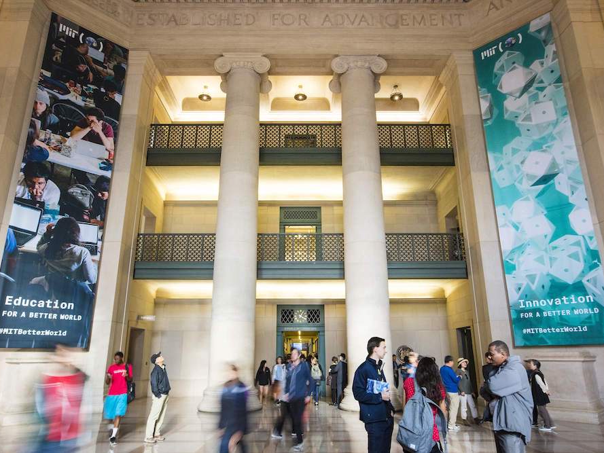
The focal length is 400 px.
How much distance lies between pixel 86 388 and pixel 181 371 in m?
11.6

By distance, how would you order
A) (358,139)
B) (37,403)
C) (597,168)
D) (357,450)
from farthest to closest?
(358,139) > (597,168) > (357,450) > (37,403)

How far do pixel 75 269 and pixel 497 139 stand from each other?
1308 cm

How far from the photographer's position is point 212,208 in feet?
55.5

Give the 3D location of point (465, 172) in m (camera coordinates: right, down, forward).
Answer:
(5.41, -1.80, 13.12)

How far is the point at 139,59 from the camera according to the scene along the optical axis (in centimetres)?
1374

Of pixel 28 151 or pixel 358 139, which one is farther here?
pixel 358 139

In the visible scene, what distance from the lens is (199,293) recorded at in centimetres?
1562

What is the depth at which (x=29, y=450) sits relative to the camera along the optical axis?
354 cm

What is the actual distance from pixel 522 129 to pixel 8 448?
47.0ft

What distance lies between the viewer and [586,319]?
994 centimetres

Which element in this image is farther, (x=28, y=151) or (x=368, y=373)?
(x=28, y=151)

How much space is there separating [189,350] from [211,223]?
515cm

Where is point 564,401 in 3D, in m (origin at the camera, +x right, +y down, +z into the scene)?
(6.14, 4.10, 9.23)

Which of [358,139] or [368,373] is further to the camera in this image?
[358,139]

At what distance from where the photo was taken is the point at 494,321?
1121 cm

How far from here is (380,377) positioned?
163 inches

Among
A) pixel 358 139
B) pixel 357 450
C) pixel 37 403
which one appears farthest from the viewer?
pixel 358 139

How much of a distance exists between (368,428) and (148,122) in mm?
13238

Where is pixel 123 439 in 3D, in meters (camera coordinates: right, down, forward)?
(-3.21, 3.83, 7.08)

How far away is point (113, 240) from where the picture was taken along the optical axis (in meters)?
11.9

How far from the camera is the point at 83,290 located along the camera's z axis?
11017mm

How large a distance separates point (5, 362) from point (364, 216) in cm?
996
